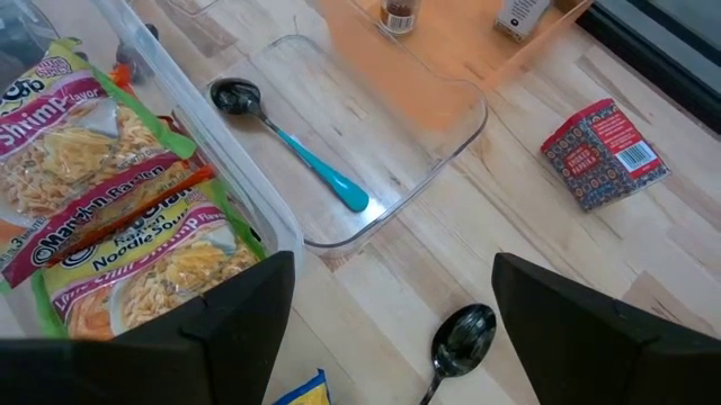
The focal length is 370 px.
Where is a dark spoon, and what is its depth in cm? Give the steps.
Position in the image: (462, 339)
Edges: (434, 335), (470, 371)
Span in pixels = sqrt((470 - 434)**2 + (371 - 335)**2) = 51 px
True span ~ 3.9 cm
Distance from the camera = focal length * true span / span in pixels = 370 * 3.9 / 51 = 28.3 cm
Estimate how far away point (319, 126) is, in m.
0.370
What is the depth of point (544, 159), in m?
0.370
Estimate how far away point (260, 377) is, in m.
0.082
